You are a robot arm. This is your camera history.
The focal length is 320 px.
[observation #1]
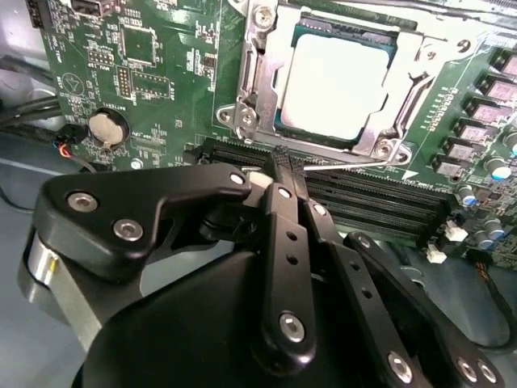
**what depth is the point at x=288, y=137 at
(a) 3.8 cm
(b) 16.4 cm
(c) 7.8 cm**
b

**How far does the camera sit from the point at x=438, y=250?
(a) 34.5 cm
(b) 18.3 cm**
b

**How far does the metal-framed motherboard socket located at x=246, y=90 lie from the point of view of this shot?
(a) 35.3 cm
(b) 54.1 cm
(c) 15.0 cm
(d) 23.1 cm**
c

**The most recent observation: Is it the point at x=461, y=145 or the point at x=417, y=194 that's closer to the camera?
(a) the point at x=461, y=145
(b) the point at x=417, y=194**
a

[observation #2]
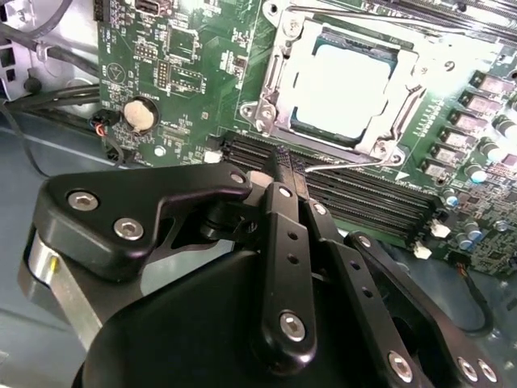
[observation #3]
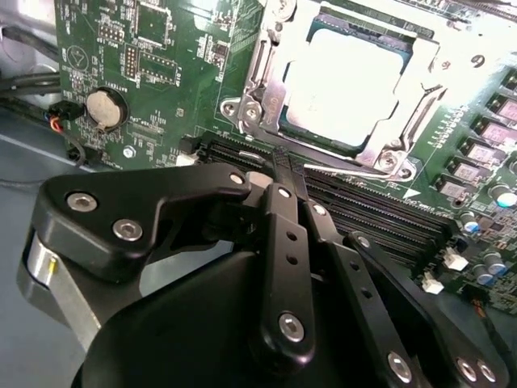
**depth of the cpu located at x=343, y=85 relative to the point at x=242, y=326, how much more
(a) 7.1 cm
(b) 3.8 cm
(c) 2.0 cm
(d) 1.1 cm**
a

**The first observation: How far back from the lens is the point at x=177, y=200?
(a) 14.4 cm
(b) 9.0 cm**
b

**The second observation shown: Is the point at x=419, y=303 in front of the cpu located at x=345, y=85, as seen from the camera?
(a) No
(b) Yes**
b

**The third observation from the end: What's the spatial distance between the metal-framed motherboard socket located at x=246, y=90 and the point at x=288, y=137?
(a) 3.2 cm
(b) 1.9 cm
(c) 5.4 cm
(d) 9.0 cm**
a

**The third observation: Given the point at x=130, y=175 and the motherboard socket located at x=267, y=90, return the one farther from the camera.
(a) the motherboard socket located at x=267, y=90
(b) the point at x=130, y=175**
a

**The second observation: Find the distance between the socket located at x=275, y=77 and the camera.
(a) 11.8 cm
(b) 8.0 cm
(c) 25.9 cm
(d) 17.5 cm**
d

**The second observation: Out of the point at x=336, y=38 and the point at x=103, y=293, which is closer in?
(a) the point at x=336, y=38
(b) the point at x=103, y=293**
b

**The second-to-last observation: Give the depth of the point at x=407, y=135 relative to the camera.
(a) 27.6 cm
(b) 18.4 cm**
b

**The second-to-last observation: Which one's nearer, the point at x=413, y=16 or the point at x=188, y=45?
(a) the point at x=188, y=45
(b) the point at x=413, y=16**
b

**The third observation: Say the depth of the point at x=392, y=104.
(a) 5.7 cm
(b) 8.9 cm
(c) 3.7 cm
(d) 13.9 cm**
d

